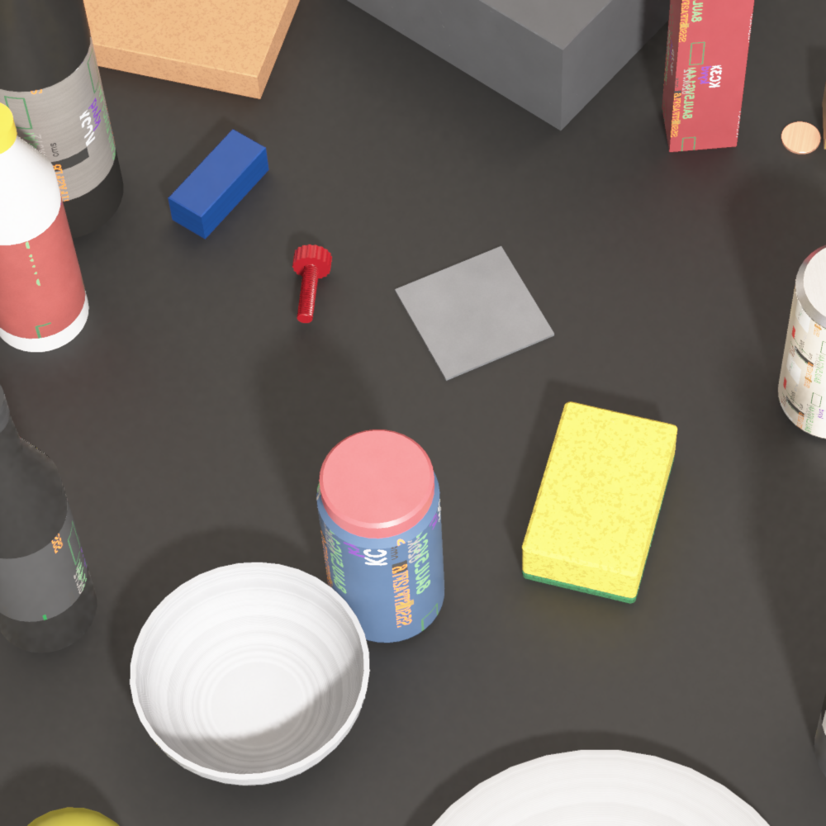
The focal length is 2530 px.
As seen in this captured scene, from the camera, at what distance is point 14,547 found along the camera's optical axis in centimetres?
136.3

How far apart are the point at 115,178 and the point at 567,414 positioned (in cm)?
34.0

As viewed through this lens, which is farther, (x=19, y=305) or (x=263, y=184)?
(x=263, y=184)

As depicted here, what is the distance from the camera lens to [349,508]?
135.5 centimetres

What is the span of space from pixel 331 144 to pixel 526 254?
156 millimetres

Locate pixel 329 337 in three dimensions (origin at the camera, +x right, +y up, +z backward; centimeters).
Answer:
(-5.2, 4.7, -157.9)

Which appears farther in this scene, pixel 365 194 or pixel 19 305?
pixel 365 194

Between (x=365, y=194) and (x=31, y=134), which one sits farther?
(x=365, y=194)

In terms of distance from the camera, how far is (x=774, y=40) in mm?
1692

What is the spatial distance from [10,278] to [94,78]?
13.3 centimetres

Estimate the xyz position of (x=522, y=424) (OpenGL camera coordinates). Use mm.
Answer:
(67, -7, -1541)

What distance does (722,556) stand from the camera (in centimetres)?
148.9

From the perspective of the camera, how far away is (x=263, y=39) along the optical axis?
1677mm

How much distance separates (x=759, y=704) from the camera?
1.438m

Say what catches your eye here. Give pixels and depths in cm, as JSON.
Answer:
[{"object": "coin", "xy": [800, 138], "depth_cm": 164.6}, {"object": "bowl", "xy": [250, 673], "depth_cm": 145.5}]

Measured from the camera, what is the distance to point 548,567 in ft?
4.803

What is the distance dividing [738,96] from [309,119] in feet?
0.928

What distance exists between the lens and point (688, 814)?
1388 millimetres
